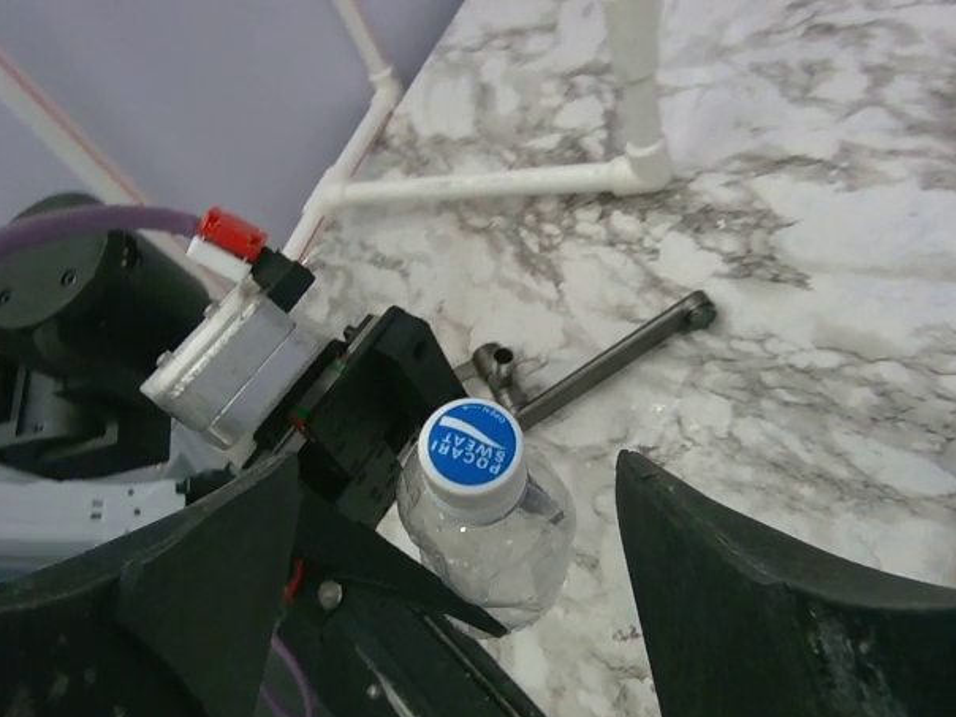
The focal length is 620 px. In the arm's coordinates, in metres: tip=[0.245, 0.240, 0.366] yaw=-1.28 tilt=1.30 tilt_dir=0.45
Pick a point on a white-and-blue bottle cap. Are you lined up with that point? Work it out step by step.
White-and-blue bottle cap: at (472, 439)
Where the gripper would land if lowered straight down: (494, 481)
Error right in the image ≈ -0.006 m
Error up in the image ≈ 0.012 m
Image right, in the arm's axes = (cos(yaw), sin(yaw)) = (cos(-1.28), sin(-1.28)) = (0.287, -0.958)
Image up, in the arm's axes = (-sin(yaw), cos(yaw)) = (0.958, 0.287)
Move = error right × image right + error up × image up = -0.006 × (0.287, -0.958) + 0.012 × (0.958, 0.287) = (0.010, 0.009) m
Goal = tip + move = (0.245, 0.240) + (0.010, 0.009) = (0.255, 0.249) m
Distance to move = √(0.010² + 0.009²) = 0.013 m
Lined up (within 0.02 m)? 0.013 < 0.02, so yes
